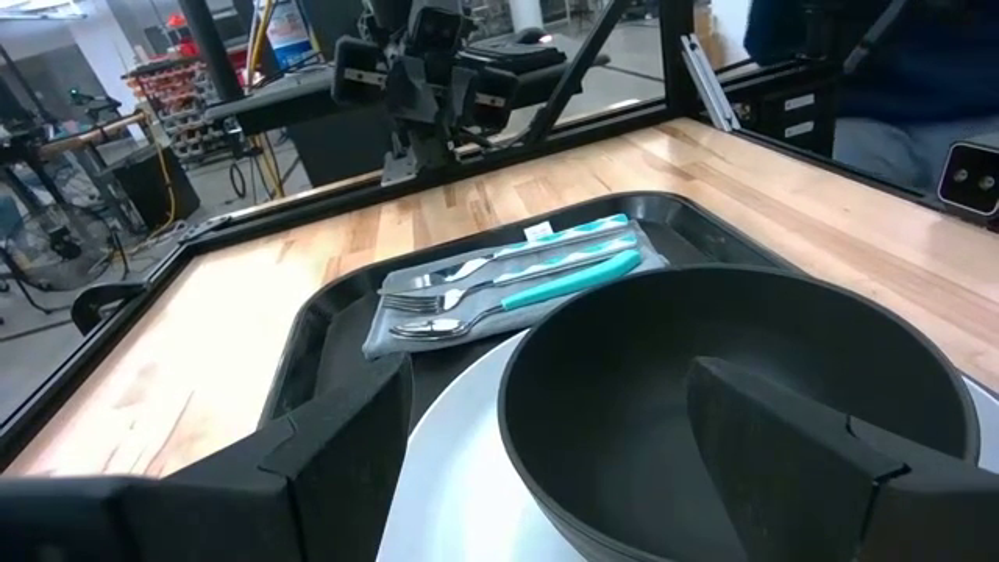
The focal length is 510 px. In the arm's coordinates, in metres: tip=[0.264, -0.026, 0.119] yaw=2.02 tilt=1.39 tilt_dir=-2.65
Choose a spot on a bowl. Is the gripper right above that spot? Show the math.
Bowl: pixel (612, 403)
Where the gripper would land: (590, 538)
Error right in the image ≈ 0.019 m
Error up in the image ≈ 0.096 m
Image right, in the arm's axes = (cos(yaw), sin(yaw)) = (cos(2.02), sin(2.02)) = (-0.434, 0.901)
Image up, in the arm's axes = (-sin(yaw), cos(yaw)) = (-0.901, -0.434)
Move = error right × image right + error up × image up = 0.019 × (-0.434, 0.901) + 0.096 × (-0.901, -0.434) = (-0.095, -0.025) m
New position = tip + move = (0.264, -0.026) + (-0.095, -0.025) = (0.169, -0.051) m
Distance to move = √((-0.095)² + (-0.025)²) = 0.098 m
Lined up (within 0.02 m)? 0.098 ≥ 0.02, so no
